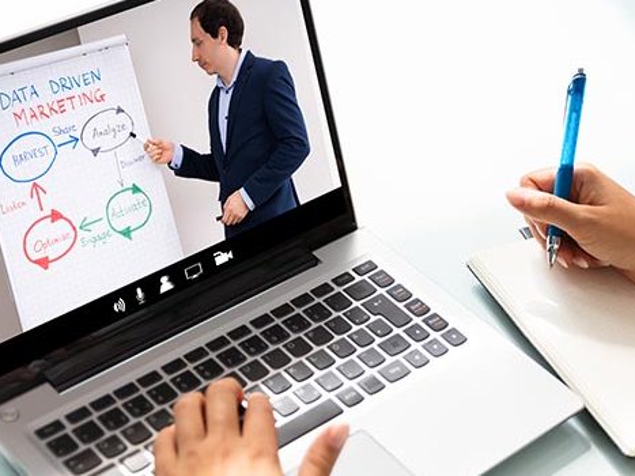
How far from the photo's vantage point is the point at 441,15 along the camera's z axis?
1284 millimetres

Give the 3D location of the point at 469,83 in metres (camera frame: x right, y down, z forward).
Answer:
(0.15, -0.15, 1.20)

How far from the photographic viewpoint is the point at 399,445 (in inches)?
31.4

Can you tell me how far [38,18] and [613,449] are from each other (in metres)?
0.76

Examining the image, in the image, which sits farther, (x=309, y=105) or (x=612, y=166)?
(x=612, y=166)

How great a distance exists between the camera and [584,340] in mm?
874

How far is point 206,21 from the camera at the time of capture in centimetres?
86

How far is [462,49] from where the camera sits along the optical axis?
1242 millimetres

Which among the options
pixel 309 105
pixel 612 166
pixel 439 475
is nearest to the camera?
pixel 439 475

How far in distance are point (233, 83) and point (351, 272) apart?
0.57 feet

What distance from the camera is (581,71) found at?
2.96 feet

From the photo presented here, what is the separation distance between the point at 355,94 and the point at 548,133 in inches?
7.7

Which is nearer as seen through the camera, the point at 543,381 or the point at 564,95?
the point at 543,381

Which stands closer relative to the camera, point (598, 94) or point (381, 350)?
point (381, 350)

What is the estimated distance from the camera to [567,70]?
1214 millimetres

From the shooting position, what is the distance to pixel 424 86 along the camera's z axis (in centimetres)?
120

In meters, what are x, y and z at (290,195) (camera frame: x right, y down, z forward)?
(-0.02, -0.03, 0.92)

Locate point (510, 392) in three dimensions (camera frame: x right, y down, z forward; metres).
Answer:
(0.14, 0.11, 0.84)

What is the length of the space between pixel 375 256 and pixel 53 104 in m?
0.28

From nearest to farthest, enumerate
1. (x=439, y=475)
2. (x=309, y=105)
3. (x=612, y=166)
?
(x=439, y=475)
(x=309, y=105)
(x=612, y=166)

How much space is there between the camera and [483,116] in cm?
117

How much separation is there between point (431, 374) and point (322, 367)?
0.25 ft

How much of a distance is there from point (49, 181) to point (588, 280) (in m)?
0.41
